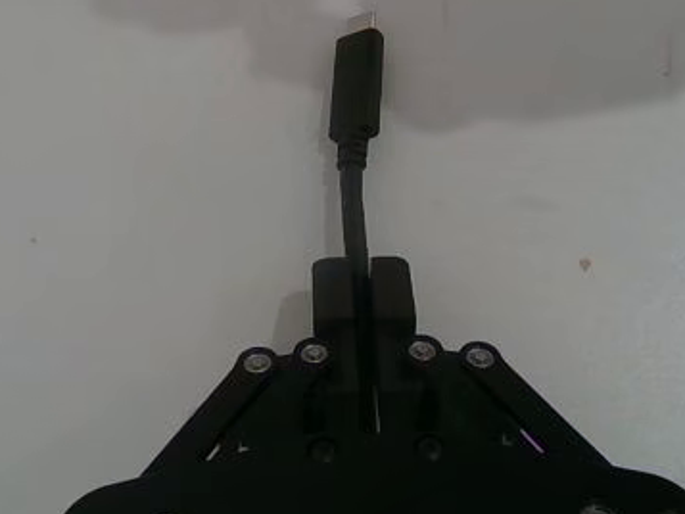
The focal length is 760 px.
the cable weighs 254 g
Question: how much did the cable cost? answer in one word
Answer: unknown

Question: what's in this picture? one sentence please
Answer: a black robot gripper is holding a black cable with a usb-c style connector over a plain, light-coloured surface.

Question: What's the distance to the spot at column 35, row 303 from the camera position?
Answer: Roughly 0.203 m from the viewpoint.

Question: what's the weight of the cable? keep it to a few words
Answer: 254 g

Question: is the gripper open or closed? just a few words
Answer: closed on the cable

